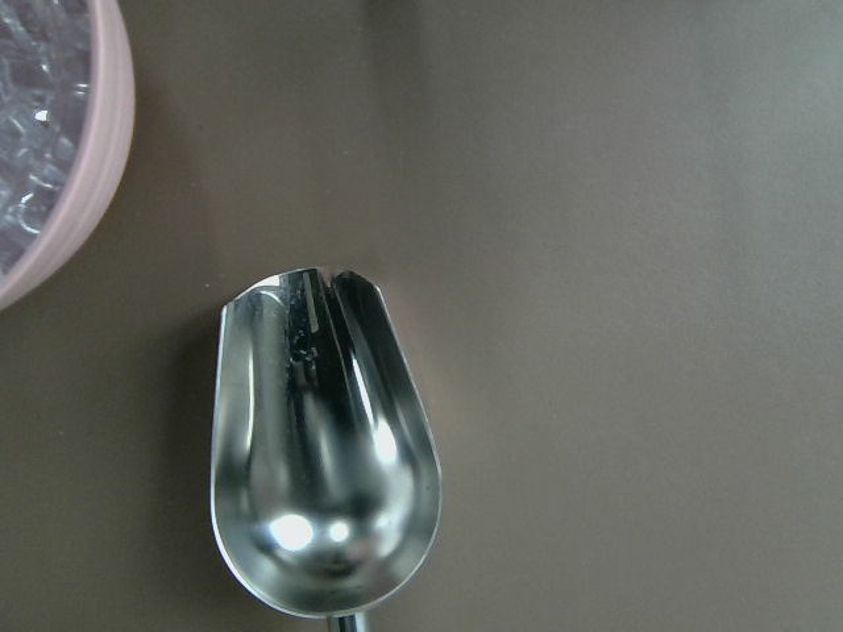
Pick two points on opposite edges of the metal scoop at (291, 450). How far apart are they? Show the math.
Real span: about 9.6 cm
Edges: (212, 450), (434, 450)
Span in the image = 434 - 212 = 222 px
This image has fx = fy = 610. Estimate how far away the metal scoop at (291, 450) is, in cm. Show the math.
Depth = focal length * real span / span in the image = 610 * 9.6 / 222 = 26.4 cm
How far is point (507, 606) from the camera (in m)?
0.302
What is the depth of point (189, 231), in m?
0.282
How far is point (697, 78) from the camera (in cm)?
28.4
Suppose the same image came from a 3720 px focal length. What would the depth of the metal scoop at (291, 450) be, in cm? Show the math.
Depth = focal length * real span / span in the image = 3720 * 9.6 / 222 = 160.9 cm
